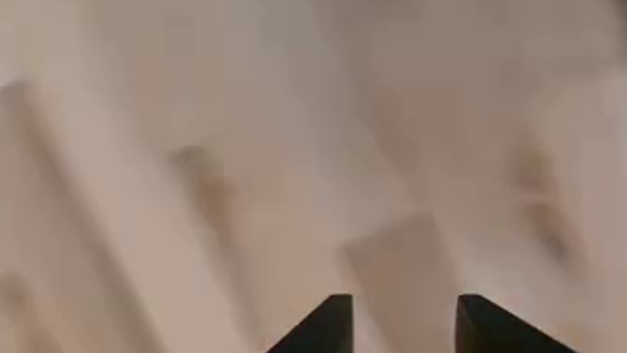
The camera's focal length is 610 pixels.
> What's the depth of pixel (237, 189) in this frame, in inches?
10.0
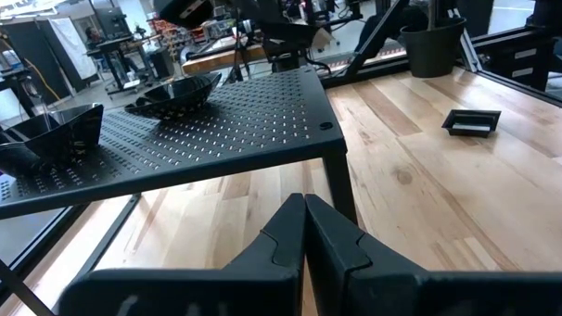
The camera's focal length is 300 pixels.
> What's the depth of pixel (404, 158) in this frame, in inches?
15.7
